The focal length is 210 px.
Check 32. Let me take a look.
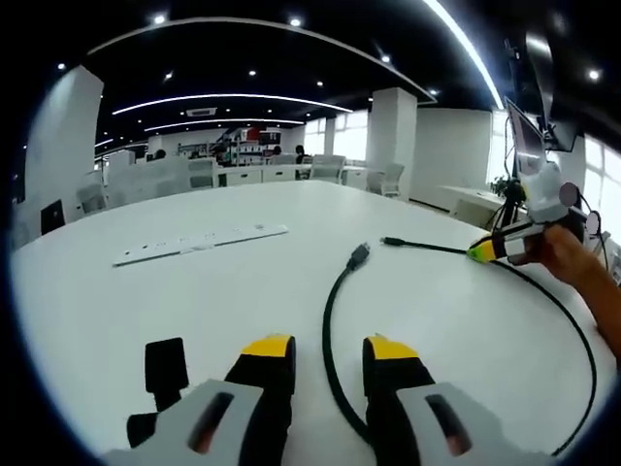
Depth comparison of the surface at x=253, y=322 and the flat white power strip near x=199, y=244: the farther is the flat white power strip near x=199, y=244.
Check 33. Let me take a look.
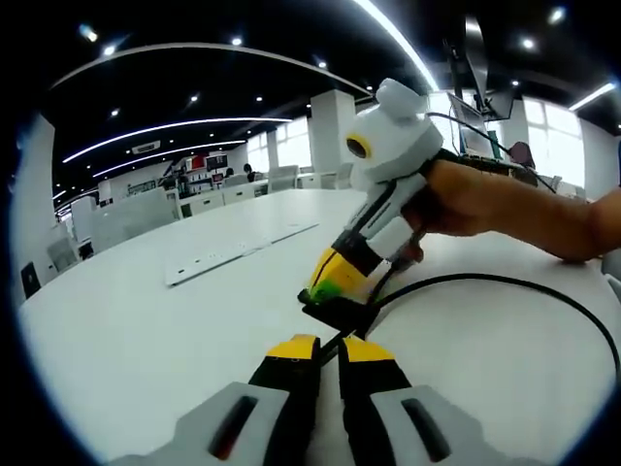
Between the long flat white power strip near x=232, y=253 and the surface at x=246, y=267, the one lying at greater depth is the long flat white power strip near x=232, y=253.
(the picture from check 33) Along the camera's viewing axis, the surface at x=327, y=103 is 3782 mm out.
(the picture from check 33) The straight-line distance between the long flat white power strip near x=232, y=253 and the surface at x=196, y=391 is 236 mm.
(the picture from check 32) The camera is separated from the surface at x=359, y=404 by 87 mm.
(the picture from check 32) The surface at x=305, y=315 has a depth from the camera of 158 mm.
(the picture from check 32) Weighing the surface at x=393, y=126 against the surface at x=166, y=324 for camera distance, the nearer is the surface at x=166, y=324.
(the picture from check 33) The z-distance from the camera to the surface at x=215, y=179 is 4581 mm.
